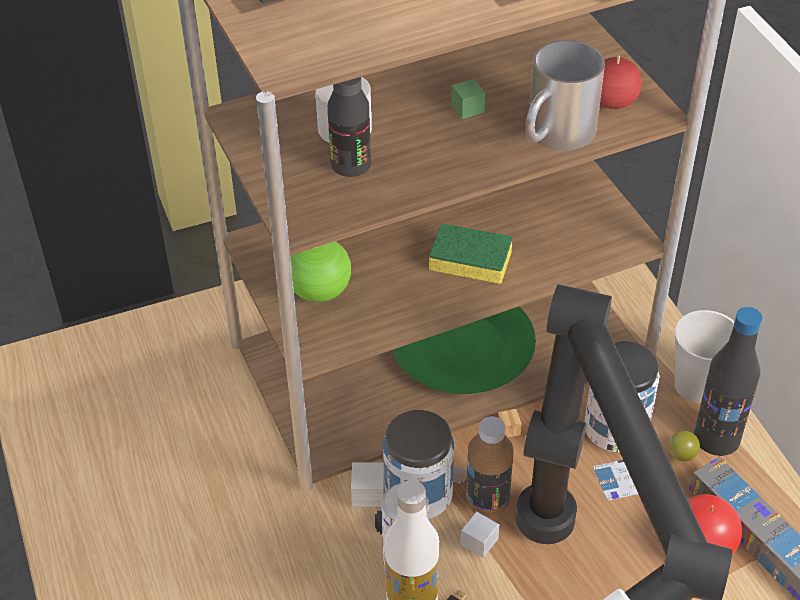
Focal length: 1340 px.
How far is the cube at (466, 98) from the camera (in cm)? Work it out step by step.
True size ≈ 4.1 cm
Edges: (451, 103), (484, 93)
Apparent size = sqrt((484 - 451)^2 + (103 - 93)^2) = 34 px
Depth = focal length * true size / apparent size = 1340 * 4.1 / 34 = 161.6 cm
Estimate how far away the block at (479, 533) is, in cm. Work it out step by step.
True size ≈ 4.2 cm
Edges: (470, 549), (488, 519)
Apparent size = sqrt((488 - 470)^2 + (549 - 519)^2) = 35 px
Depth = focal length * true size / apparent size = 1340 * 4.2 / 35 = 160.8 cm
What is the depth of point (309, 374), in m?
1.54
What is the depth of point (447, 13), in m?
1.32
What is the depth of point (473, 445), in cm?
158.5
